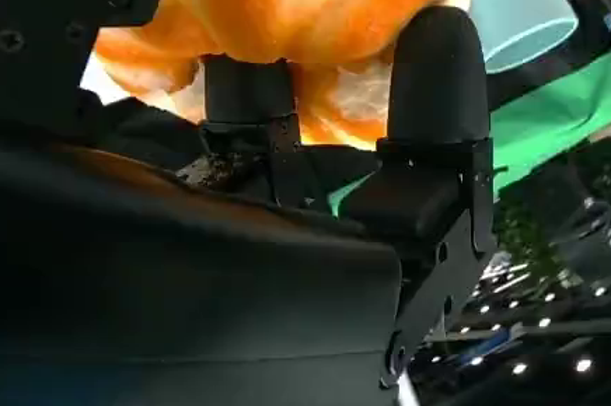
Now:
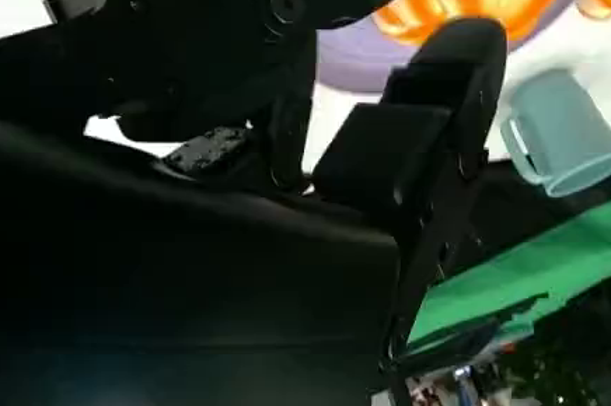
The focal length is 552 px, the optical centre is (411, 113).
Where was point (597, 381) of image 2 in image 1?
[561, 239]
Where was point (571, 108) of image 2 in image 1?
out of view
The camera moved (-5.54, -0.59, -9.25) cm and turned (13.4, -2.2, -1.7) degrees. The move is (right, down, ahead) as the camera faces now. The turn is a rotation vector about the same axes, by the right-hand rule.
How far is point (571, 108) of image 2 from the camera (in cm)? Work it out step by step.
Same point in image 1: out of view, so can't triangulate
Depth ≈ 47.6 cm
